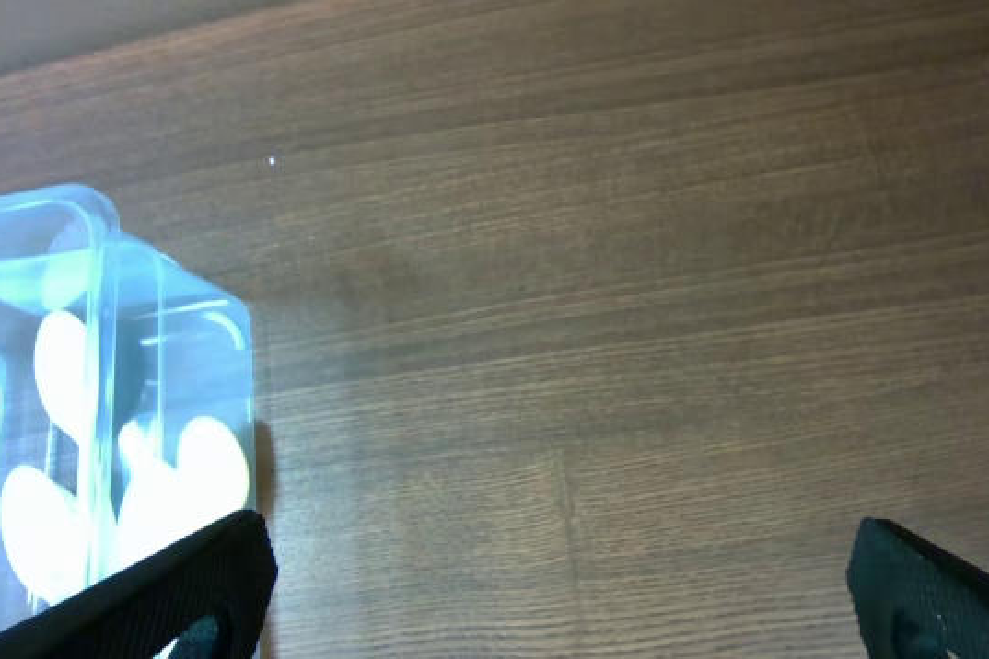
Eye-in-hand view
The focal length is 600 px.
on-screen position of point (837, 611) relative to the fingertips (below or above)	below
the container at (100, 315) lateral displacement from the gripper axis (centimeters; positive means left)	+15.6
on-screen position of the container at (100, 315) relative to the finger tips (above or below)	above
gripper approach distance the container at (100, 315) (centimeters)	11.0
